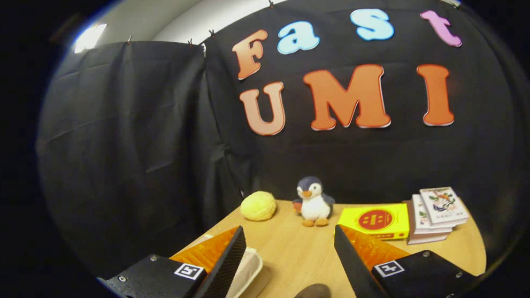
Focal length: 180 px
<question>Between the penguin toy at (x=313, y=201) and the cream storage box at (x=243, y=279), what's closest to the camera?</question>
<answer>The cream storage box.</answer>
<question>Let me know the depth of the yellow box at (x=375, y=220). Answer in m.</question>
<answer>Approximately 0.543 meters.</answer>
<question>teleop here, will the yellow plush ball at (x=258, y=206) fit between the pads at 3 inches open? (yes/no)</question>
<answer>No.</answer>
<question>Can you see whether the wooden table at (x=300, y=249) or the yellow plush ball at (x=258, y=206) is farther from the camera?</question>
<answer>The yellow plush ball.</answer>
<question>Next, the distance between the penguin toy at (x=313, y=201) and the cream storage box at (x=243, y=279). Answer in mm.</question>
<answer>Approximately 443 millimeters.</answer>
